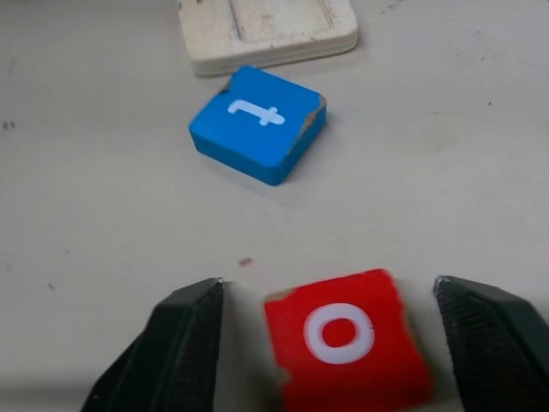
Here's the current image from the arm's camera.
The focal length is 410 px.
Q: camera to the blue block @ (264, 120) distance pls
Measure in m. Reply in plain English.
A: The estimated depth of the blue block @ (264, 120) from the camera is 0.116 m.
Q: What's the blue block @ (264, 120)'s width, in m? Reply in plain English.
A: The width of the blue block @ (264, 120) is 0.032 m.
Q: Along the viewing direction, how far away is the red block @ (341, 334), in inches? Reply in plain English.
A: The camera is separated from the red block @ (341, 334) by 3.6 in.
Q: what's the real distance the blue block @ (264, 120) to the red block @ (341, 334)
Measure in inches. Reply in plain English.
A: The distance separating the blue block @ (264, 120) and the red block @ (341, 334) is roughly 2.5 in.
